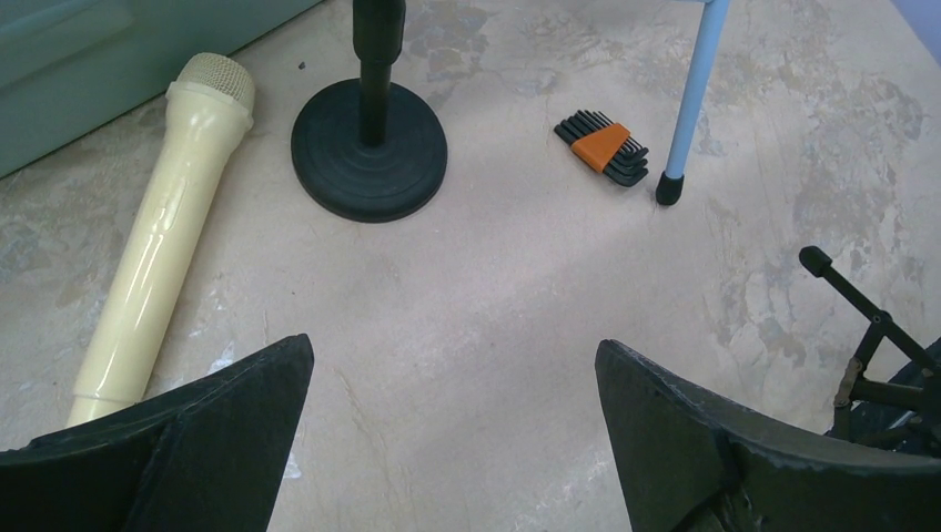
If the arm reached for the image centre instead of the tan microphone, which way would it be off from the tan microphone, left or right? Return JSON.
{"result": "right"}

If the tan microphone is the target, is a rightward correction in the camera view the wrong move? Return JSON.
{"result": "yes"}

